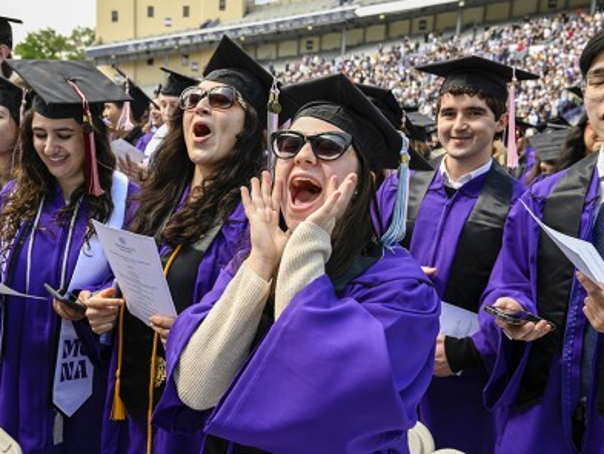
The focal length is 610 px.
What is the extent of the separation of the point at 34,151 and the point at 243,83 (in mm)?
1115

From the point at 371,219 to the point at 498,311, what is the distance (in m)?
0.58

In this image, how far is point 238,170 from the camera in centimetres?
242

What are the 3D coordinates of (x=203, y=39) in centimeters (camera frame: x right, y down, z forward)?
(-765, -1456, 4652)

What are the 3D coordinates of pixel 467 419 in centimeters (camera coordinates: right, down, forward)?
(76, 88, 283)

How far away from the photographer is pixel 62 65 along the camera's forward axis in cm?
298

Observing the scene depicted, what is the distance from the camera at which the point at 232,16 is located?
53.7 meters

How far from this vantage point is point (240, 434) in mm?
1390

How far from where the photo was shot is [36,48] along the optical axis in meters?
51.7

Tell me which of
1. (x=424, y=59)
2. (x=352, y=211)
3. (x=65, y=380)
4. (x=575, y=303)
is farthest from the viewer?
(x=424, y=59)

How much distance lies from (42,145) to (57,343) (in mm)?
902

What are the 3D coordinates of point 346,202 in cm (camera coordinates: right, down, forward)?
(11, -6, 154)

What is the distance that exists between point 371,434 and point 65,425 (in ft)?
6.04

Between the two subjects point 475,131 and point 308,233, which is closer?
point 308,233

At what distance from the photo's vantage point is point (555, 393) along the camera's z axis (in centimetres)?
213

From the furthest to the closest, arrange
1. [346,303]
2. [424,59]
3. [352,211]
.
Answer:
[424,59], [352,211], [346,303]

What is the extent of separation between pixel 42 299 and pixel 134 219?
544 millimetres

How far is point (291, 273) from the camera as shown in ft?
4.71

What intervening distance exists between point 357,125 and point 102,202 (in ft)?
4.87

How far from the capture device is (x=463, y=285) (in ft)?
9.30

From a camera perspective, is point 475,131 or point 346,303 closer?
point 346,303

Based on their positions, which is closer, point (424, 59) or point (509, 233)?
point (509, 233)

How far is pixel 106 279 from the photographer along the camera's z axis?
8.70 feet
